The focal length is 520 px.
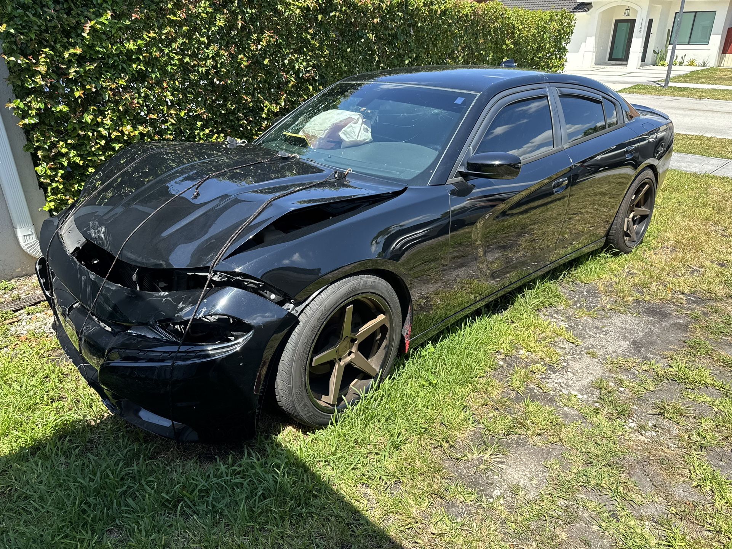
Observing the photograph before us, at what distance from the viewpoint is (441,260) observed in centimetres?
277

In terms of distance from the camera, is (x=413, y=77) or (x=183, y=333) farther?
(x=413, y=77)

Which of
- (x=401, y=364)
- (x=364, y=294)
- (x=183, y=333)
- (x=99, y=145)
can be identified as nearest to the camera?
(x=183, y=333)

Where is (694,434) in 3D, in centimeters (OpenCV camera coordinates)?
(166, 81, 265)

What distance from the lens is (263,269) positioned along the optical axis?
208 cm

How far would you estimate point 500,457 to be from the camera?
2.48 m

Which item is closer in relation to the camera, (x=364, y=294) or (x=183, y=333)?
(x=183, y=333)

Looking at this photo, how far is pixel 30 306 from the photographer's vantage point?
368 cm

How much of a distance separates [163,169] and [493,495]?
2.25 metres

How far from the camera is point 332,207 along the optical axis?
2404 millimetres

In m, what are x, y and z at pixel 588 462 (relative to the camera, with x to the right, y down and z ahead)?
(1.04, 0.88, 2.46)

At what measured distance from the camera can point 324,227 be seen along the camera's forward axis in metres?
2.31

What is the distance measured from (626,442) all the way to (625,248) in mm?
2442

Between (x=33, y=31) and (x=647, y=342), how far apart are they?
4.59 metres

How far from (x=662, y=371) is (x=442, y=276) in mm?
1515

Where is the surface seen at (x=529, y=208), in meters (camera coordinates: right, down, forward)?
(1.01, -0.41, 3.24)

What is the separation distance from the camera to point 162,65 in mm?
4293

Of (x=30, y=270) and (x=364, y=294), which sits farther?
(x=30, y=270)

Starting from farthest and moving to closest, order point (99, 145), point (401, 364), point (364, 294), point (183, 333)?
1. point (99, 145)
2. point (401, 364)
3. point (364, 294)
4. point (183, 333)

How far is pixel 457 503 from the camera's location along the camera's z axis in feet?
7.32

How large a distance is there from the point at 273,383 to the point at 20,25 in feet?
10.2

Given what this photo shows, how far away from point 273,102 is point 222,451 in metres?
3.88

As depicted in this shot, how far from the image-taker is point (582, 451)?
2516 mm
